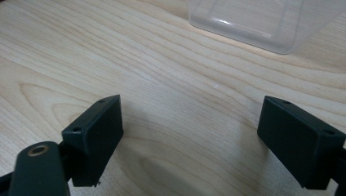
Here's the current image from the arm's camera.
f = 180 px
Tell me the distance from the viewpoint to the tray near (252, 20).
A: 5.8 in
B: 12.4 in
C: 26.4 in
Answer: A
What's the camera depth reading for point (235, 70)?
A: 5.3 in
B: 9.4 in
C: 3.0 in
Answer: A
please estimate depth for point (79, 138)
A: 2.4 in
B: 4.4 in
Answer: A
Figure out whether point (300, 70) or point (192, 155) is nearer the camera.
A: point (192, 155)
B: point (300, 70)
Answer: A
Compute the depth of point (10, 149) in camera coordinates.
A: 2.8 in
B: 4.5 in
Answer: B
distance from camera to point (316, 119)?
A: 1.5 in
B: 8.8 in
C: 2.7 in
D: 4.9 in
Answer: C
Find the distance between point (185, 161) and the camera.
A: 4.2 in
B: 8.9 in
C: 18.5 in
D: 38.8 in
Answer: A
